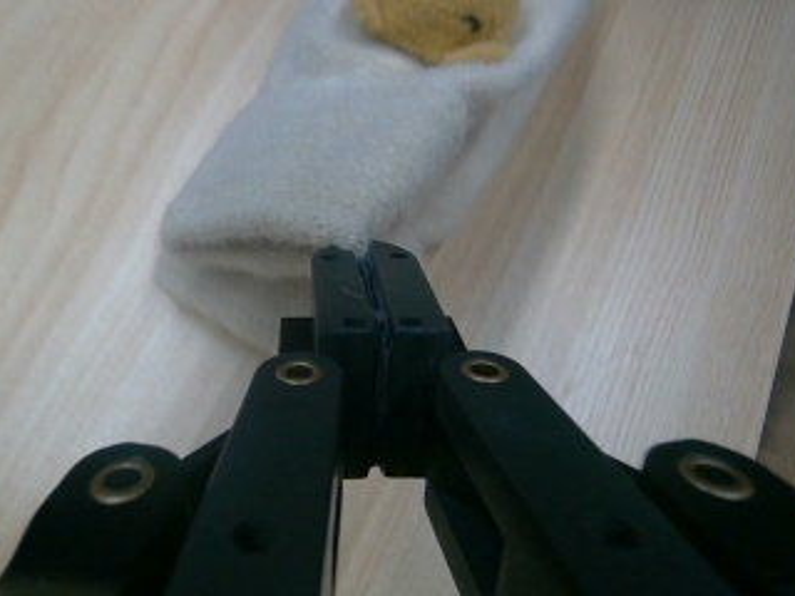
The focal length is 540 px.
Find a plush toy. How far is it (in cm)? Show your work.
Pixel: (448, 31)
Edges: (368, 32), (513, 32)
Apparent span = 513 − 368 = 145 px
Physical span ≈ 4.4 cm
Depth = focal length × physical span / apparent span = 540 × 4.4 / 145 = 16.4 cm
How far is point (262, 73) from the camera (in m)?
0.21
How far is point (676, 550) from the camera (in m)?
0.05
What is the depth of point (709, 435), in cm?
15.3
